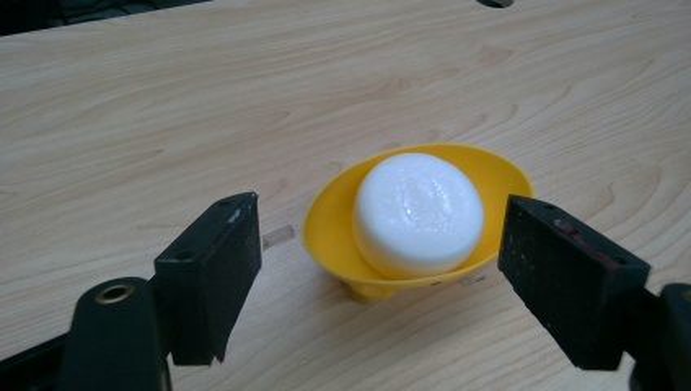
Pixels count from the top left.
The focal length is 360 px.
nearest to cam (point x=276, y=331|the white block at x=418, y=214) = the white block at x=418, y=214
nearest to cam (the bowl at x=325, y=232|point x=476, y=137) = the bowl at x=325, y=232
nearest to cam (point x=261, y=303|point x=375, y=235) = point x=375, y=235
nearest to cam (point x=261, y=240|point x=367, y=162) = point x=367, y=162
